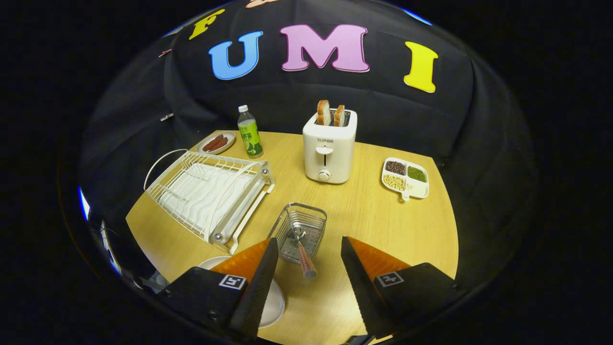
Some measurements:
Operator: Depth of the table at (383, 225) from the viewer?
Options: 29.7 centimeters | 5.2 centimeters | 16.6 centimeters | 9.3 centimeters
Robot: 29.7 centimeters
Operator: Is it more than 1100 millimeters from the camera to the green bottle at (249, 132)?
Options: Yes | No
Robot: No
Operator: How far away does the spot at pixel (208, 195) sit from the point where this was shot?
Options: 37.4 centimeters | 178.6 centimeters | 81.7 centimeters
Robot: 37.4 centimeters
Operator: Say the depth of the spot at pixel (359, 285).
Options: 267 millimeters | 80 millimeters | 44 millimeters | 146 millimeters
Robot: 80 millimeters
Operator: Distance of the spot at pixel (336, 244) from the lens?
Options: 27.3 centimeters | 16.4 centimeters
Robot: 27.3 centimeters
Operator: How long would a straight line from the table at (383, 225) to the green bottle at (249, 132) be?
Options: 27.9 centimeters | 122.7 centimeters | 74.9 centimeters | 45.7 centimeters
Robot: 45.7 centimeters
